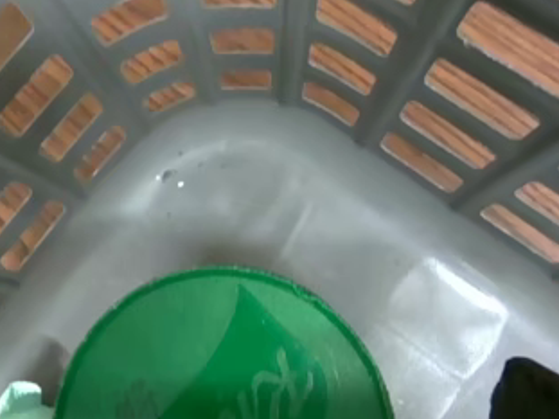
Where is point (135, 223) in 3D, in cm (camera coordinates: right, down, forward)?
(-5.1, 0.5, 20.0)

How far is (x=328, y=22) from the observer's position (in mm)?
142

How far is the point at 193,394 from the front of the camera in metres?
0.114

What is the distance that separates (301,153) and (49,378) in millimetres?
115

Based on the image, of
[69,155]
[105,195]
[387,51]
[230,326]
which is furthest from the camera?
[105,195]

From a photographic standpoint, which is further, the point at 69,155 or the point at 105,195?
the point at 105,195

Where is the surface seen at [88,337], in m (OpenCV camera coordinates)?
(-0.038, 0.025, 0.114)

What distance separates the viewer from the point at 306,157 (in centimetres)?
20.4

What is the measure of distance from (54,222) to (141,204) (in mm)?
32

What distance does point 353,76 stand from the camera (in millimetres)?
161

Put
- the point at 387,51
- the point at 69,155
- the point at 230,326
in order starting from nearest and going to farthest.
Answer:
the point at 230,326
the point at 387,51
the point at 69,155

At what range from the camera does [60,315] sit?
195 mm

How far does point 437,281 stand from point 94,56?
130 mm

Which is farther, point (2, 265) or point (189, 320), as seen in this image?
point (2, 265)

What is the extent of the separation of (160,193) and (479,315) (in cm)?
11.2

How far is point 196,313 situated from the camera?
0.379 feet

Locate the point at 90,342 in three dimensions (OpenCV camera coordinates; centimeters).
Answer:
(-3.8, 2.6, 11.4)

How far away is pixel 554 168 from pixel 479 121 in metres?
0.019

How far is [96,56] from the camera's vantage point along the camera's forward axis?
142mm

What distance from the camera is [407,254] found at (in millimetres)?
201

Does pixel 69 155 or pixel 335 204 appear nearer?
pixel 69 155

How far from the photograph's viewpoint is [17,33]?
11.7cm

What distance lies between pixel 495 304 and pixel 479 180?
0.168ft
